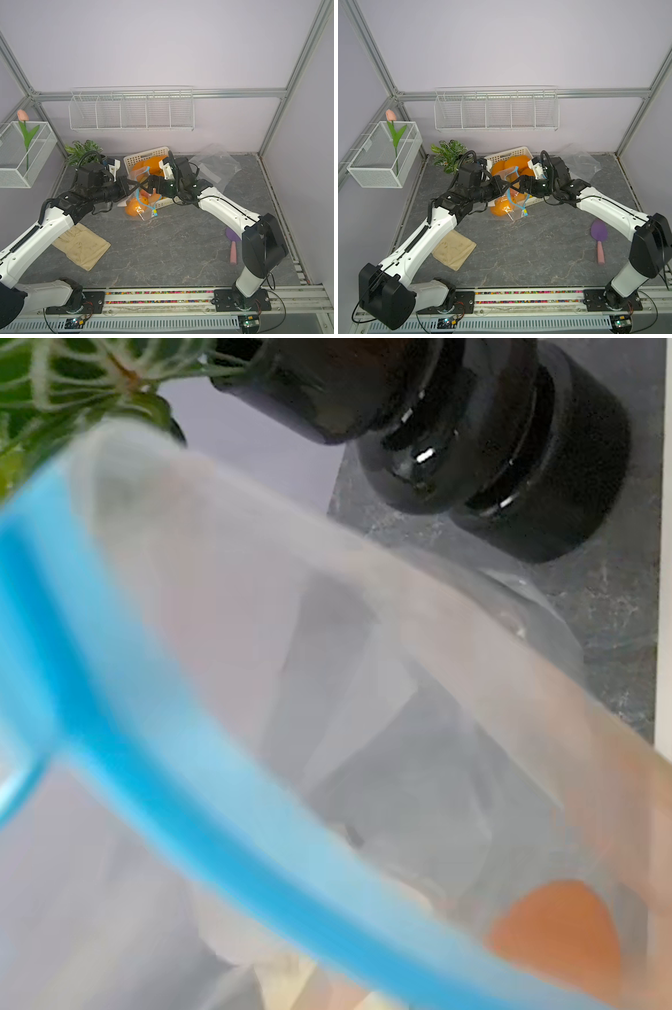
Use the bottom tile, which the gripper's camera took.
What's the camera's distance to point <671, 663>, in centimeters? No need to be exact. The depth is 23 centimeters.
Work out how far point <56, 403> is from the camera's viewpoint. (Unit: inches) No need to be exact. The depth is 11 inches.
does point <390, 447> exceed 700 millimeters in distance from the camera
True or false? False.
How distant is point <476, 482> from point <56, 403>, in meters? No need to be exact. My estimate is 0.17 meters.
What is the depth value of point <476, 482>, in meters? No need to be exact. 0.35 meters, roughly.
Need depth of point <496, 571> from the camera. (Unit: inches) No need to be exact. It's roughly 17 inches from the lens.
